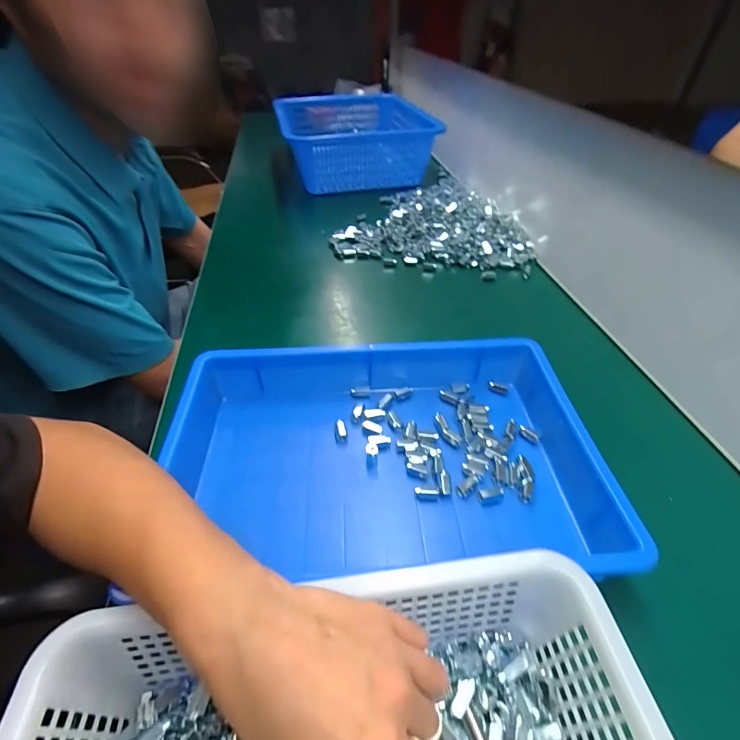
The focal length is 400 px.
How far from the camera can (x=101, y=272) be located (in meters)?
0.461

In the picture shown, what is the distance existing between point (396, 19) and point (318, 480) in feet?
5.551

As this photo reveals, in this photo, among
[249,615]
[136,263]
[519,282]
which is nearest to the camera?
[249,615]

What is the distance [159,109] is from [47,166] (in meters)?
0.134

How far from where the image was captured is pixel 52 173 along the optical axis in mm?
431

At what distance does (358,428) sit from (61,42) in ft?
1.718

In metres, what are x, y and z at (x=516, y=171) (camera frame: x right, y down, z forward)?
(0.291, -0.395, 0.792)

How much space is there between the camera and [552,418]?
412 millimetres

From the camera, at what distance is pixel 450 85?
33.84 inches

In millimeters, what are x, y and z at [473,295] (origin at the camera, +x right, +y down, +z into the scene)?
(172, -125, 667)

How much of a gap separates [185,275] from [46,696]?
951mm

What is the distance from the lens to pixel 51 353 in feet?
1.549

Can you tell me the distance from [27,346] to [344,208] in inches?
27.16

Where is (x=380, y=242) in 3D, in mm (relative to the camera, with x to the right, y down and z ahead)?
(20, -237, 741)

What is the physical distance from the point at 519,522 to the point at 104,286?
1.672ft

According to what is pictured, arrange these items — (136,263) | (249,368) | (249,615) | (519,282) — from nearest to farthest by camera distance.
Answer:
(249,615), (249,368), (136,263), (519,282)

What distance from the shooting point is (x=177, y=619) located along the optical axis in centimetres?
19.5

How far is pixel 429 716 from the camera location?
0.210 metres

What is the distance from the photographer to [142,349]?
513 millimetres

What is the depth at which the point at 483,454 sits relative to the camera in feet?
1.300

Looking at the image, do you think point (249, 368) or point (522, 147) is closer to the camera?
point (249, 368)

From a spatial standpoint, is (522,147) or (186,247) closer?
(522,147)

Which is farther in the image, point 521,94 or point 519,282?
point 521,94
